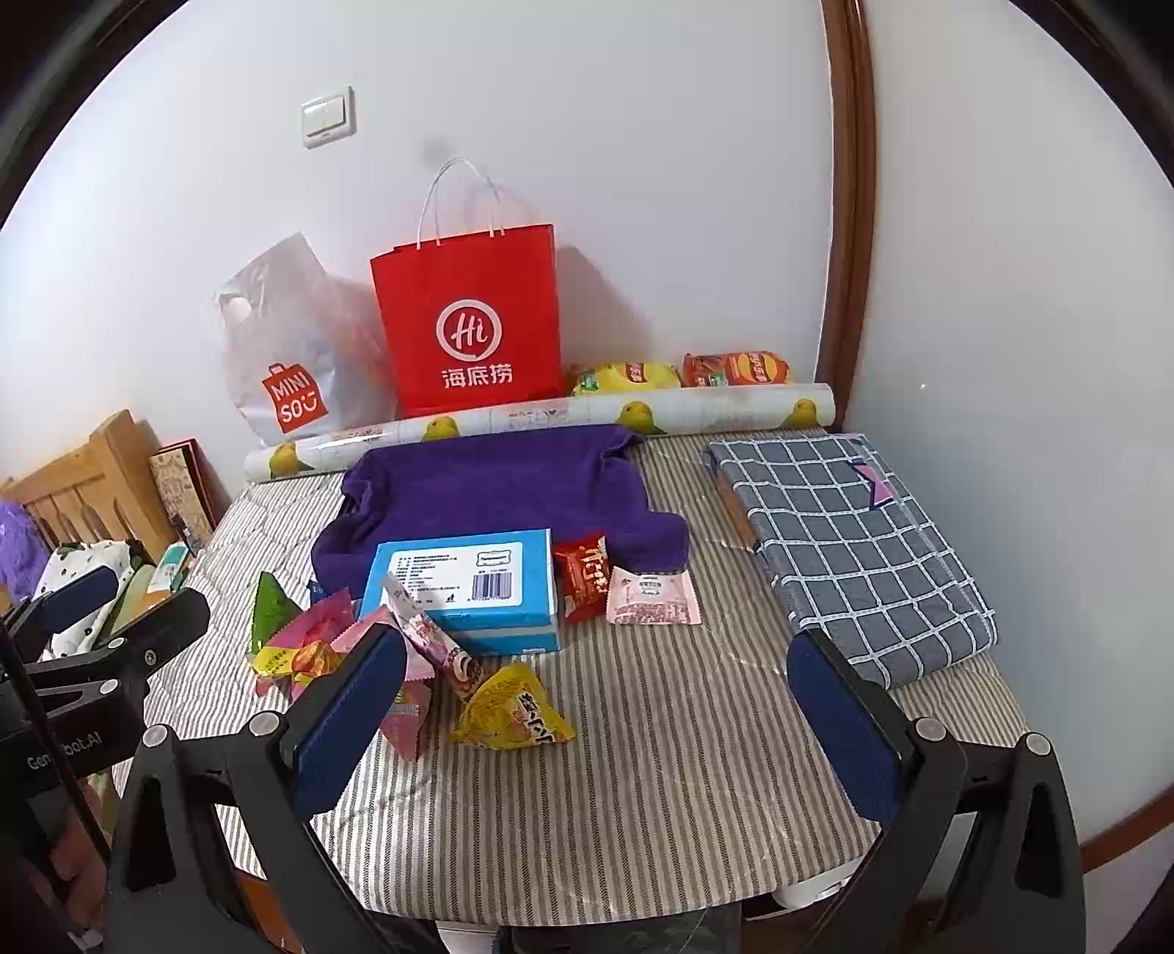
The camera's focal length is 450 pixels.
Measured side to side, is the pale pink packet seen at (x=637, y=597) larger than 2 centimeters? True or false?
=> True.
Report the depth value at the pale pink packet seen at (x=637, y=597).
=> 36.9 centimeters.
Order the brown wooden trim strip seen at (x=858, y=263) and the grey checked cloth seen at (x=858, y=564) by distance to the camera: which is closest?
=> The grey checked cloth.
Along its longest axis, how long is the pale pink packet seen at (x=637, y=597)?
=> 7.6 centimeters.
